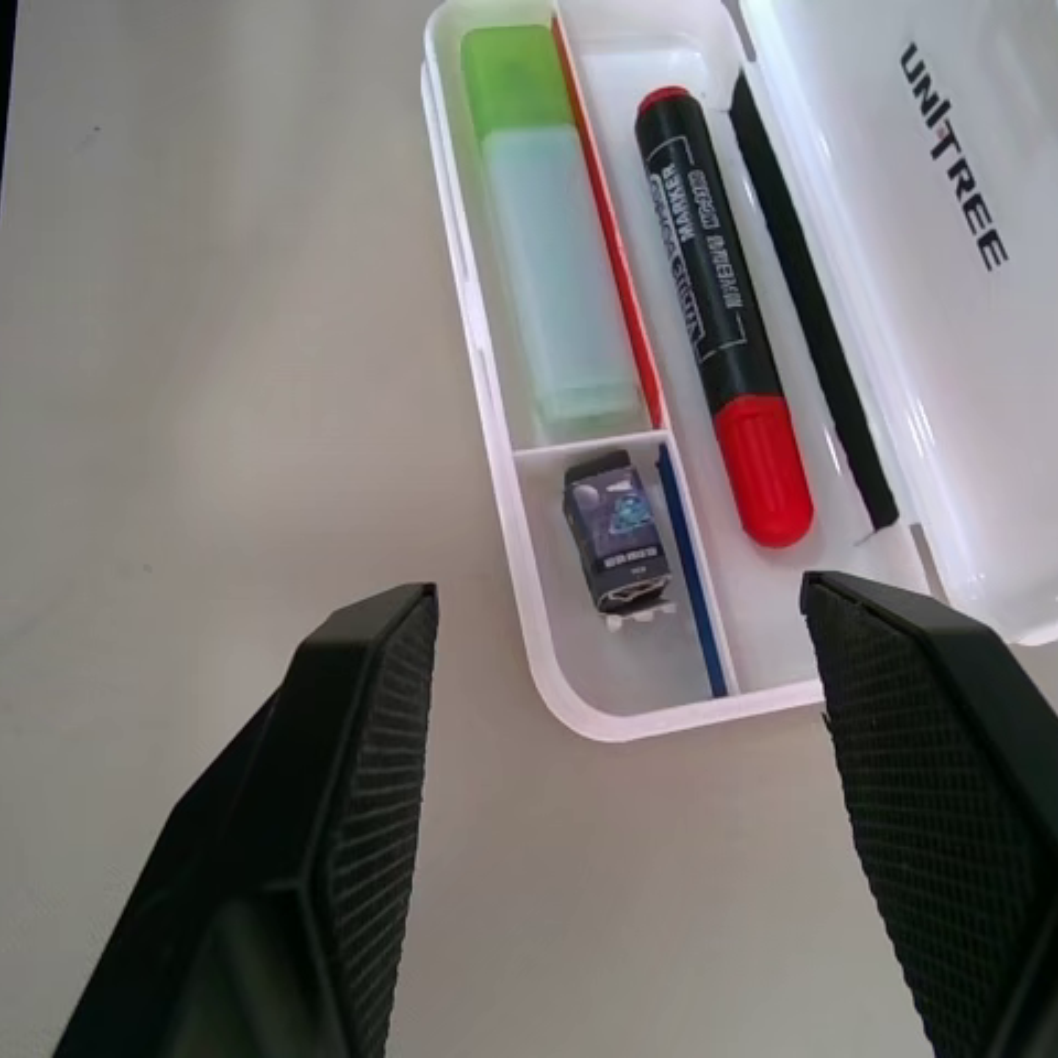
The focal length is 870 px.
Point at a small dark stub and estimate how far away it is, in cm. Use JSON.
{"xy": [618, 536], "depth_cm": 19.3}
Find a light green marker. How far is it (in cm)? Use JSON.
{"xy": [538, 208], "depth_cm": 22.5}
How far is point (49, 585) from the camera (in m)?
0.186
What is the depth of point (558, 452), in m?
0.204
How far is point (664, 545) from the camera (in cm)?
20.3
